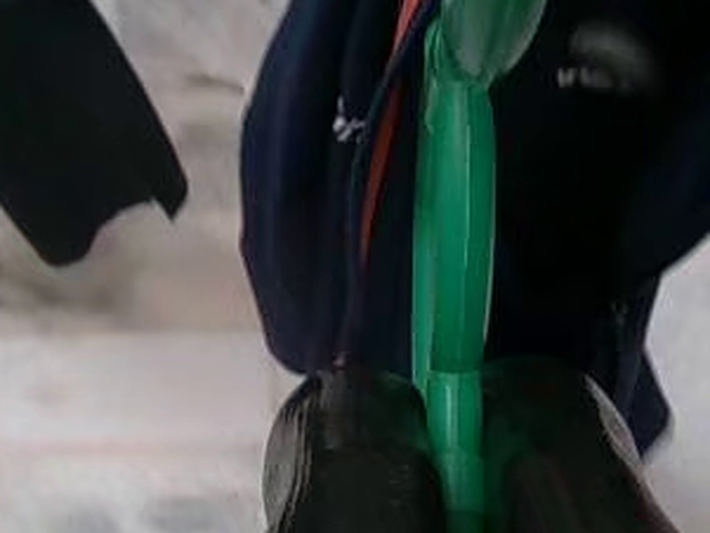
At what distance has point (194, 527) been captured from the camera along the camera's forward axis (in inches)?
34.29

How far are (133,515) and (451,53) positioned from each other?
871 mm

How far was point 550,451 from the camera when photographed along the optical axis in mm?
69

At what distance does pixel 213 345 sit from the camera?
94.3cm

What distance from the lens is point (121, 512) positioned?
89.1cm

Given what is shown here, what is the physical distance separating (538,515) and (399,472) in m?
0.011

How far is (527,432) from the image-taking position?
0.071 meters

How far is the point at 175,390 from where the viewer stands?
3.057 ft

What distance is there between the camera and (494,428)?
74 millimetres

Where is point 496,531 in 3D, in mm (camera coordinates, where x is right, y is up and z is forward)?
(10, -19, 67)

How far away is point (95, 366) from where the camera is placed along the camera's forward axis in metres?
0.962

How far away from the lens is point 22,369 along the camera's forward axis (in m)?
0.979

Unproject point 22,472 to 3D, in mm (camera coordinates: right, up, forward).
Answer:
(-324, -203, 931)

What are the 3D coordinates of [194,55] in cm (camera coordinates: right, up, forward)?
(-17.9, 23.4, 110.6)
